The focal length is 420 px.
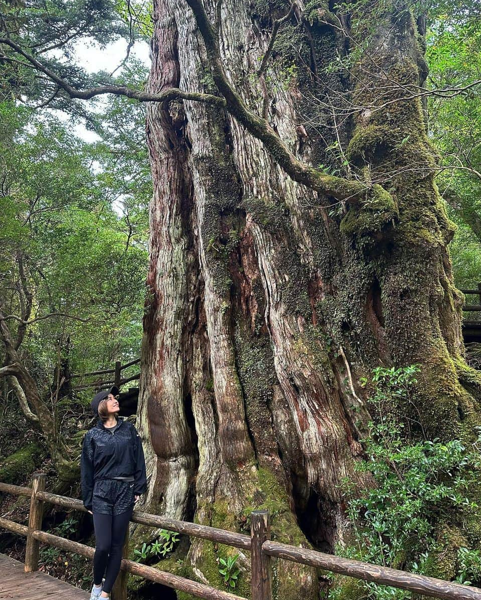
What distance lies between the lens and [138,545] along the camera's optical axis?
4.47 m

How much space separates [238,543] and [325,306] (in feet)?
7.53

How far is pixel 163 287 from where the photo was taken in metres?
5.74

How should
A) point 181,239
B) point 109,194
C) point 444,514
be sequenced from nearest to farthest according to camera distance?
point 444,514 → point 181,239 → point 109,194

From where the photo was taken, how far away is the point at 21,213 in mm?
6831

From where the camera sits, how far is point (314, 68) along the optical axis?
5187 mm

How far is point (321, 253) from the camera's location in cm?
442

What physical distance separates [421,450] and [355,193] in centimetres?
220

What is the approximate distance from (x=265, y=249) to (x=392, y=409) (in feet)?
6.78

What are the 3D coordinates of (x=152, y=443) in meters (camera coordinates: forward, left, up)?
(5.21, 1.09, -1.76)

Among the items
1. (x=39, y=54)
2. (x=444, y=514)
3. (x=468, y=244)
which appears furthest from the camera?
(x=468, y=244)

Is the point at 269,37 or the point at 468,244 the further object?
the point at 468,244

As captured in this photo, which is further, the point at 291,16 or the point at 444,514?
the point at 291,16

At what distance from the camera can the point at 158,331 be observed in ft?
18.5

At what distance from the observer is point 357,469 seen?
11.2 feet

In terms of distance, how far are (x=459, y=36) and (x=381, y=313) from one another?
3010 millimetres

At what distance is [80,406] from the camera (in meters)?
8.80

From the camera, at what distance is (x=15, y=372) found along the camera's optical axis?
601 centimetres

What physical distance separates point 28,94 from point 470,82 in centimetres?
895

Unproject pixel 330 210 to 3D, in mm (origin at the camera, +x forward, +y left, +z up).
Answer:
(4472, -943, 945)

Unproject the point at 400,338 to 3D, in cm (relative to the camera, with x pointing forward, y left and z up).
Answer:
(381, -142, -34)

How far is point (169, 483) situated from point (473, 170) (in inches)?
183

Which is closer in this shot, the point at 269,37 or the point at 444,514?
the point at 444,514
